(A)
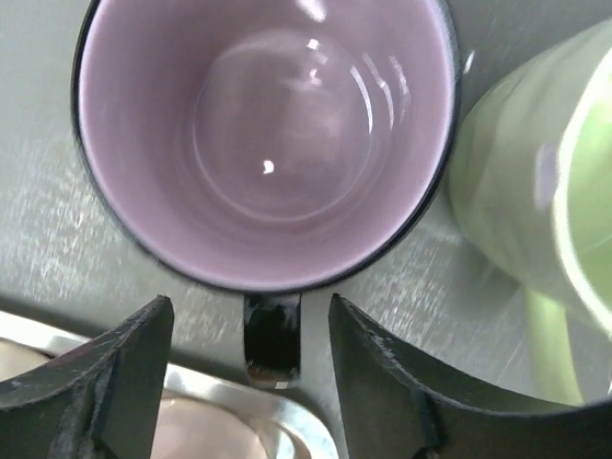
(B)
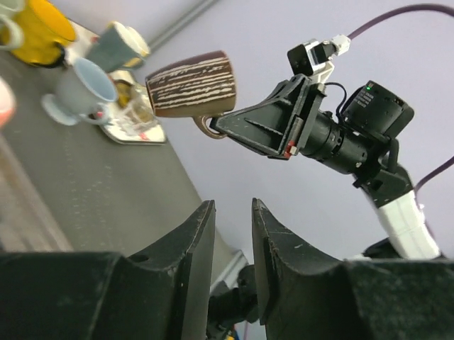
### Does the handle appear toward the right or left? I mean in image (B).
left

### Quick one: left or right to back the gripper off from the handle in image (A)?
left

